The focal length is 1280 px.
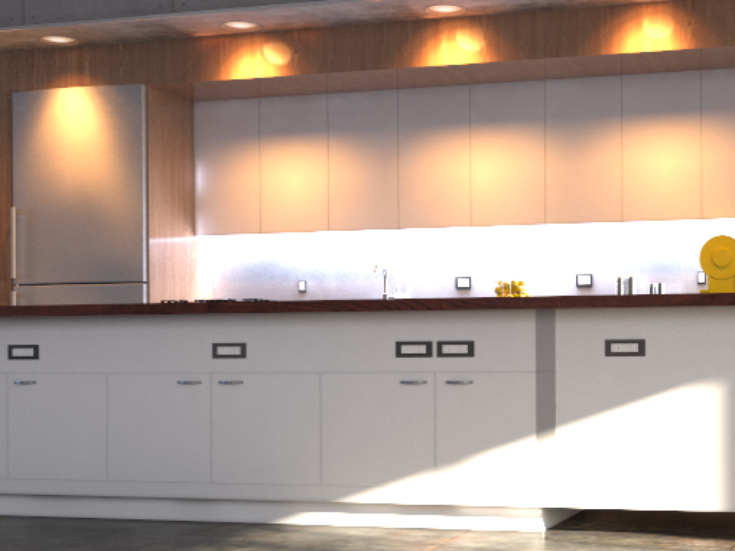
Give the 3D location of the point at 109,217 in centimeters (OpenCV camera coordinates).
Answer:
(-160, -36, 837)

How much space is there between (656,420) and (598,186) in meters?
3.07

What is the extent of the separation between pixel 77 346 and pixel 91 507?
729 mm

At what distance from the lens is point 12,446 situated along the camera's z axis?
19.9 ft

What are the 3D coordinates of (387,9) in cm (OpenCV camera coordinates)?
(12, -152, 749)

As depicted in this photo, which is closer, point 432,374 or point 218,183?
point 432,374

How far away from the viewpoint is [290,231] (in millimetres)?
8559

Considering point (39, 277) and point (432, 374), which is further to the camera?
point (39, 277)

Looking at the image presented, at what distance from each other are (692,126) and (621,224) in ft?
2.53

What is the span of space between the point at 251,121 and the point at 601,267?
252 cm

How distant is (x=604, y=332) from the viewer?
5.04 metres

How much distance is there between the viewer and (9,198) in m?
8.73

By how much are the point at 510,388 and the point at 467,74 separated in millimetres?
3159

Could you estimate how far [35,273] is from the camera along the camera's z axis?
856 centimetres

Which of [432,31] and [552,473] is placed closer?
[552,473]

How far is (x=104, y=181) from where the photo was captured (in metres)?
8.39

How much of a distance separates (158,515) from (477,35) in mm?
3407

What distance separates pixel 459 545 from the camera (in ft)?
15.8

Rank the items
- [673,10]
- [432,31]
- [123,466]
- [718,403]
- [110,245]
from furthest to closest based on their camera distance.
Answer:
[110,245] → [432,31] → [673,10] → [123,466] → [718,403]

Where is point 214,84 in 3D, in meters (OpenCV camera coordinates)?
(-0.94, -1.19, 8.32)

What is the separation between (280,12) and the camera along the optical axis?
763 centimetres

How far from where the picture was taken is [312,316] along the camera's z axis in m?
5.54

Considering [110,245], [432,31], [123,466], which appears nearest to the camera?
[123,466]
